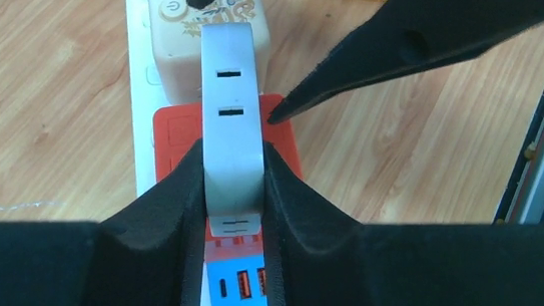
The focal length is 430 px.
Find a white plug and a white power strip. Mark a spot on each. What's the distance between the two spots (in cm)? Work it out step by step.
White plug: pixel (232, 144), depth ≈ 11.7 cm
White power strip: pixel (147, 90), depth ≈ 25.9 cm
Offset across the image ≈ 5.5 cm
Depth offset = 25.9 - 11.7 = 14.2 cm
Total distance = sqrt(offset across the image^2 + depth offset^2) = sqrt(5.5^2 + 14.2^2) = 15.2 cm
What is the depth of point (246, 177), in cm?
11.5
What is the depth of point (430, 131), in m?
0.28
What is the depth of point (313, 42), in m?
0.31
